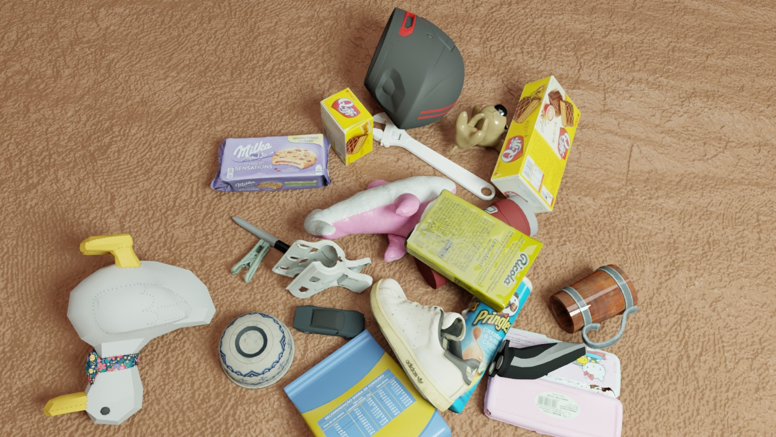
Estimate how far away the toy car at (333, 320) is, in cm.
87.6
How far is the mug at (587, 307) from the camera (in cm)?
87.7
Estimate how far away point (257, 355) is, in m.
0.811
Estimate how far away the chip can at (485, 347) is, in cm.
85.4
